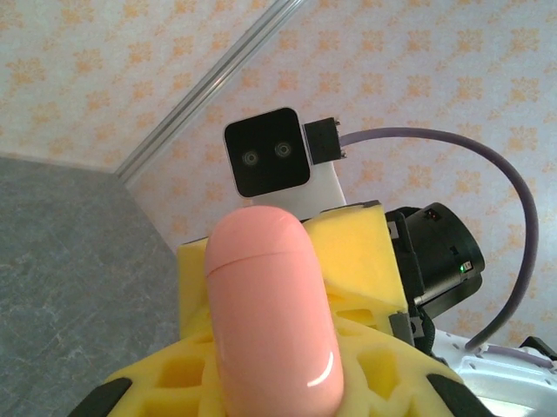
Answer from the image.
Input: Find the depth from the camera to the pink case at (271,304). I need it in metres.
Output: approx. 0.055 m
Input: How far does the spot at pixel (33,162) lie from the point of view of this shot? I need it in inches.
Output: approx. 25.2 in
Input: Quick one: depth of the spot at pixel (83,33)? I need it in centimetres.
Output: approx. 53.2 cm
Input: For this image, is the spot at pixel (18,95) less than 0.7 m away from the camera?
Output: yes
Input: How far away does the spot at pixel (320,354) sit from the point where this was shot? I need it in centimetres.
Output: approx. 5.4 cm
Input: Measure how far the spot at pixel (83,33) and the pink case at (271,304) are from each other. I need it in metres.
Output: approx. 0.634 m
